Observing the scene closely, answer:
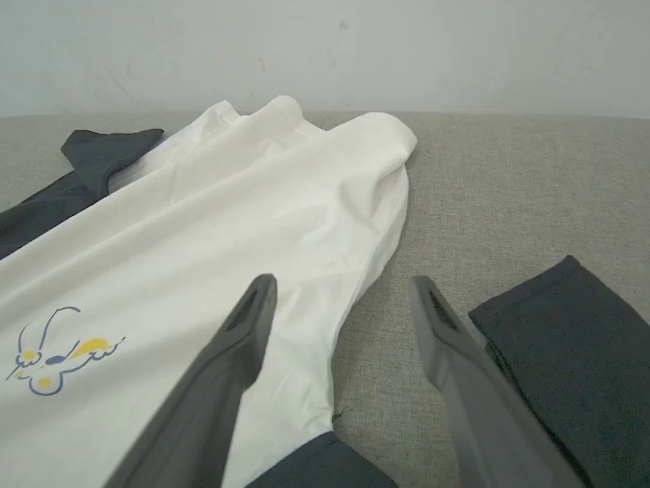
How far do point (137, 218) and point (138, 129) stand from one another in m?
0.182

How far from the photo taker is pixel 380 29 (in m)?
0.429

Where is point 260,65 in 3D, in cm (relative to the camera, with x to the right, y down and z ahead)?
(-9.5, -26.2, 50.2)

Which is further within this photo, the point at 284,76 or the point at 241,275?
the point at 284,76

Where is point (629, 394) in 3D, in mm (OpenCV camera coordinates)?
(145, 72, 151)

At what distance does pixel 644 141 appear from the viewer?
0.988 ft

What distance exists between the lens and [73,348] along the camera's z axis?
21.7 cm

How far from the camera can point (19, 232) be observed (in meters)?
0.277

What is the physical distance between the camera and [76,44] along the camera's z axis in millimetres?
536

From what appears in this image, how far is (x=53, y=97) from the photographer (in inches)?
24.91

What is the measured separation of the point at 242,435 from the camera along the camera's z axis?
0.176 meters

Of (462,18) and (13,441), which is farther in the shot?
(462,18)

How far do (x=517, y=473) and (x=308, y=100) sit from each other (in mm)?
545

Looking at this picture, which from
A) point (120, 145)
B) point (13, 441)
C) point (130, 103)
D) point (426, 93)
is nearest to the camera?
point (13, 441)

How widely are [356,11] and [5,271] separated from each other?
446 millimetres

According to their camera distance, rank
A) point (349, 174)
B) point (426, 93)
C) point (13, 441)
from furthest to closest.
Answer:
point (426, 93) → point (349, 174) → point (13, 441)

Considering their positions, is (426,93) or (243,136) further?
(426,93)

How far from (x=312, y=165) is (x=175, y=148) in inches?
5.95

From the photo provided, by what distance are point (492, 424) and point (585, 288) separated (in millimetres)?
164

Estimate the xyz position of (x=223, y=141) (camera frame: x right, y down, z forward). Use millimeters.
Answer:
(-91, -91, 310)

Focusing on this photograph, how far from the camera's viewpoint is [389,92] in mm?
493

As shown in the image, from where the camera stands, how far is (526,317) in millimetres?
178

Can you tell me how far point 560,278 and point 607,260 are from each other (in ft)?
0.194
